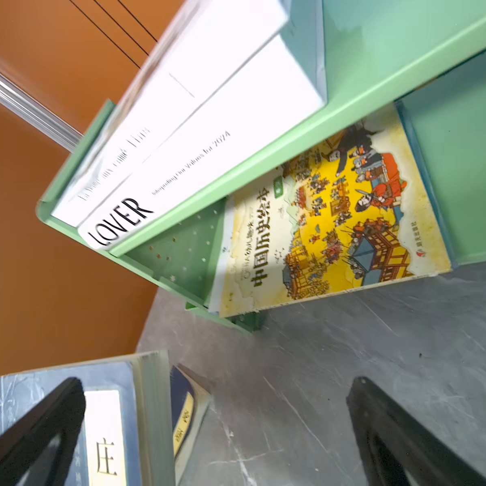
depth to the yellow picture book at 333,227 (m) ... 0.280
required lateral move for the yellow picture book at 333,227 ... right
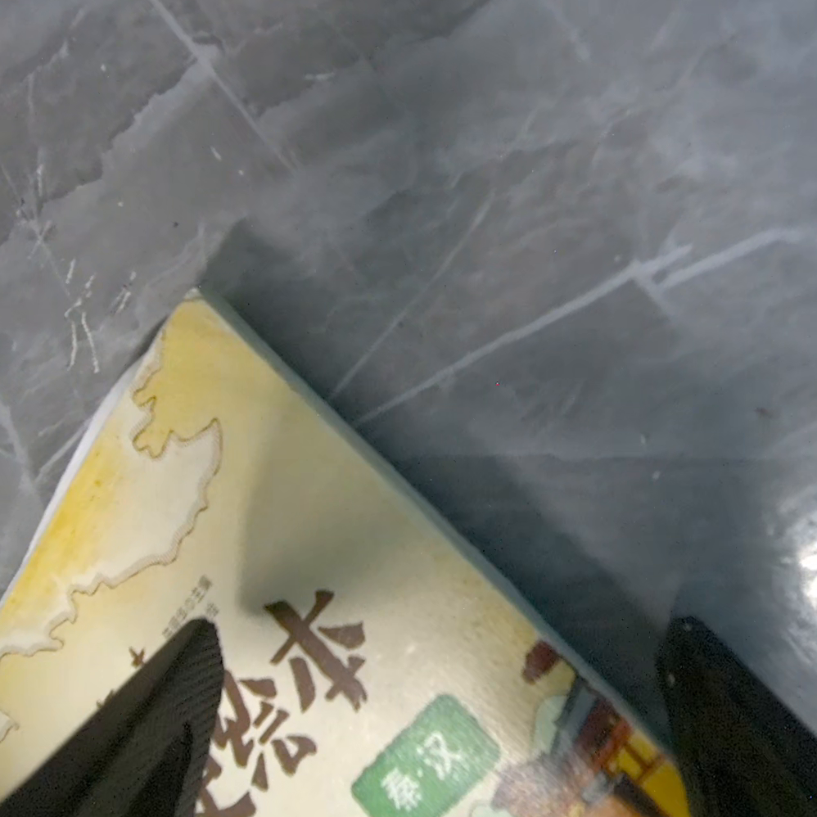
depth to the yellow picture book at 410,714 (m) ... 0.102
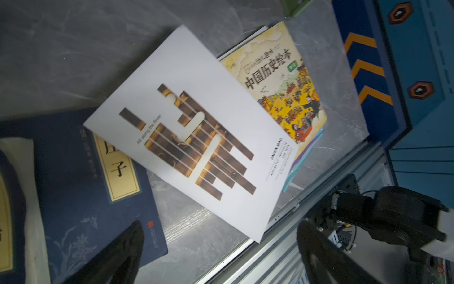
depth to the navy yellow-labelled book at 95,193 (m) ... 0.178
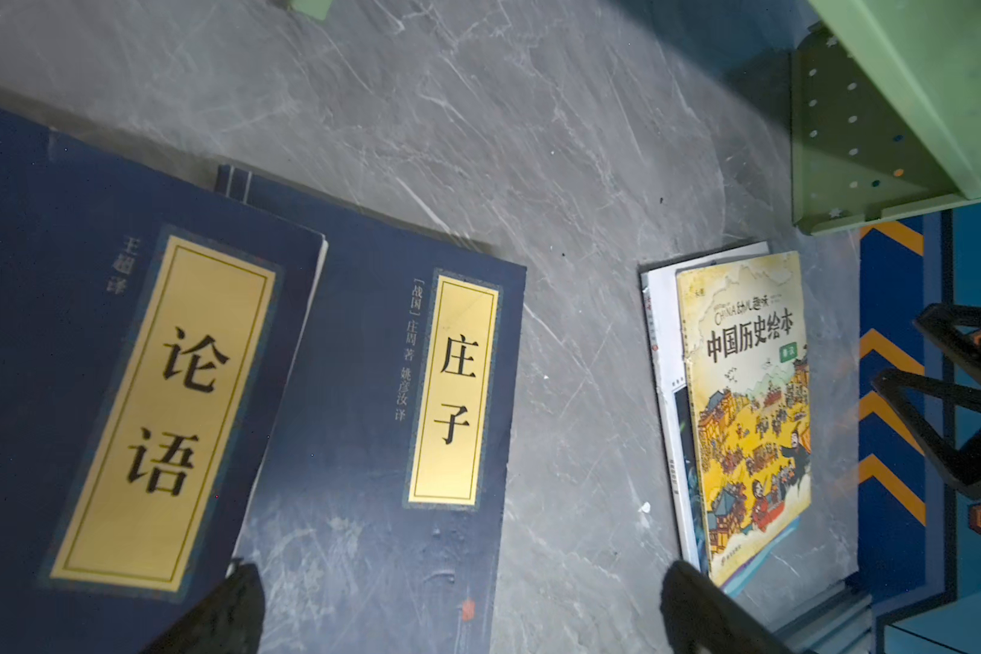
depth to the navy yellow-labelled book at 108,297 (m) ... 0.115
